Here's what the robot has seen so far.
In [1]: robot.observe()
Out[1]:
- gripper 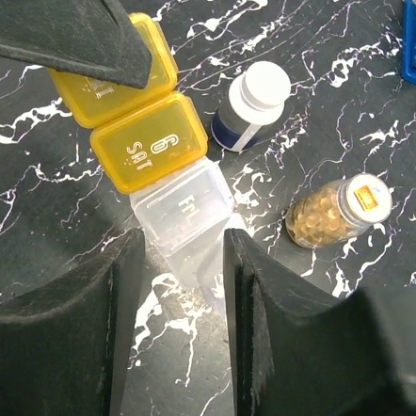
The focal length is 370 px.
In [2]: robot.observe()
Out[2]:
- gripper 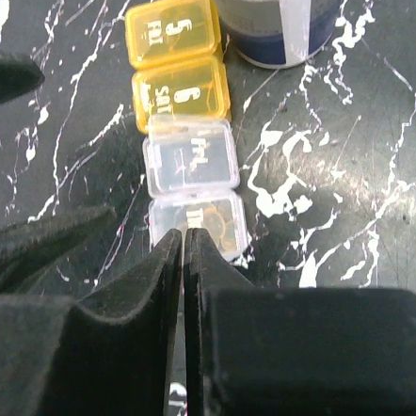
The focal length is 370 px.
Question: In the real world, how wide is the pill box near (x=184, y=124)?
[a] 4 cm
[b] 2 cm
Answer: a

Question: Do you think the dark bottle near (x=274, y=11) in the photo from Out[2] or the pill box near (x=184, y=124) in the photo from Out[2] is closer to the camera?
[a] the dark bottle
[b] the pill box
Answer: a

